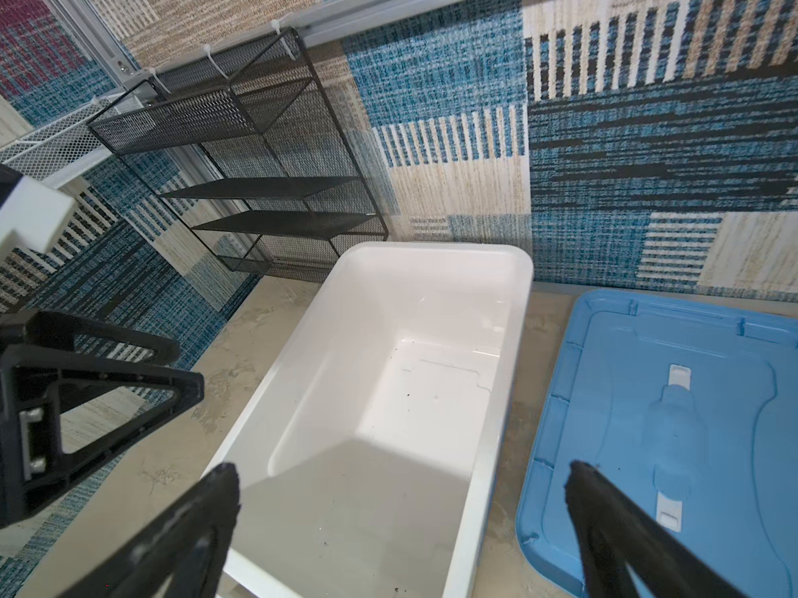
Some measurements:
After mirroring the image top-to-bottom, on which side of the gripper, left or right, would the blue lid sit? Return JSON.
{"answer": "right"}
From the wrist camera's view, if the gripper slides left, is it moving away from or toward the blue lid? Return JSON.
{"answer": "away from"}
